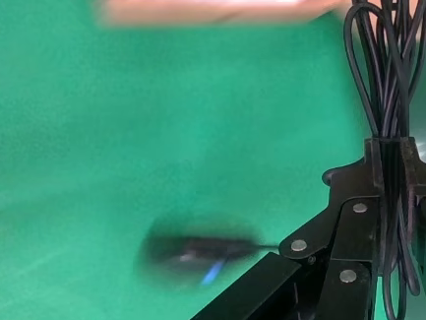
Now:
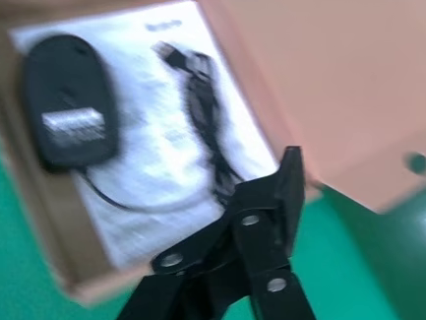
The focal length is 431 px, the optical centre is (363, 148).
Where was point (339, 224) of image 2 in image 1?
[340, 46]
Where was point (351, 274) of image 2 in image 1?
[337, 92]
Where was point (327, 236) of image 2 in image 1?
[326, 52]
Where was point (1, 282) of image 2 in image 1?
out of view
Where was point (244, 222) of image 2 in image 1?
on the gripper
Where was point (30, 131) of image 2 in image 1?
out of view
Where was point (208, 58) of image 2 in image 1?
out of view
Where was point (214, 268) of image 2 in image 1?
on the gripper
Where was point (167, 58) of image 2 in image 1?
out of view
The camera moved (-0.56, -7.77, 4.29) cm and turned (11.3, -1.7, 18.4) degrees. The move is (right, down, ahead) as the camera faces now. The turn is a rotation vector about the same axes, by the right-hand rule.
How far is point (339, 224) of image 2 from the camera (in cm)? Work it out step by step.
Match in image 1: (340, 46)
Lens distortion: small
Without the rotation = (340, 46) rotated by (-11.3, 1.7, -18.4) degrees = (336, 142)
Parallax in y = 142 - 224 = -82 px
Pixels from centre = 142 - 148 = -6 px
Depth = (focal length * move down - pixels from centre * move ahead) / parallax = (431 * (-7.77) - (-6) * 4.29) / (-82) = (-3348.87 - (-25.74)) / (-82) = -3323.13 / (-82) = 40.5 cm
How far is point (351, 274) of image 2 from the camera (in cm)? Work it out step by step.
Match in image 1: (337, 92)
Lens distortion: small
Without the rotation = (337, 92) rotated by (-11.3, 1.7, -18.4) degrees = (347, 185)
Parallax in y = 185 - 274 = -89 px
Pixels from centre = 185 - 148 = 37 px
Depth = (focal length * move down - pixels from centre * move ahead) / parallax = (431 * (-7.77) - 37 * 4.29) / (-89) = (-3348.87 - 158.73) / (-89) = -3507.6 / (-89) = 39.4 cm
